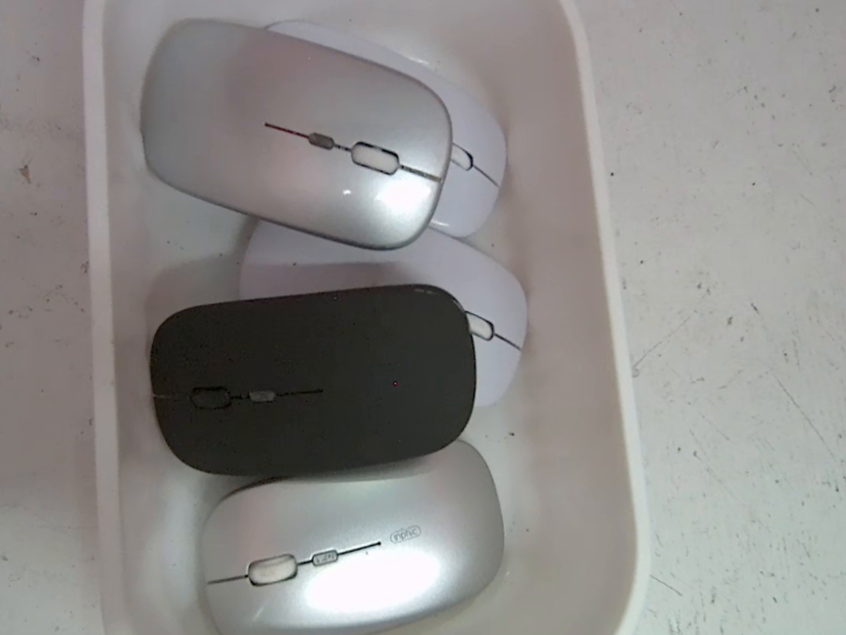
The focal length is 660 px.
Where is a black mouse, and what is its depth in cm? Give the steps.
Location: (310, 381)
Endpoints: (152, 399), (474, 367)
Size in the image = √((474 - 152)² + (399 - 367)²) = 324 px
Actual size ≈ 11.0 cm
Depth = focal length × actual size / size in the image = 660 × 11.0 / 324 = 22.4 cm
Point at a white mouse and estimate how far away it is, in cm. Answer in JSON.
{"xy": [290, 262], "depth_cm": 23.9}
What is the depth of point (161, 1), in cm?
22.3
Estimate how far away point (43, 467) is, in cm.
23.2
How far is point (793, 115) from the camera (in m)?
0.321
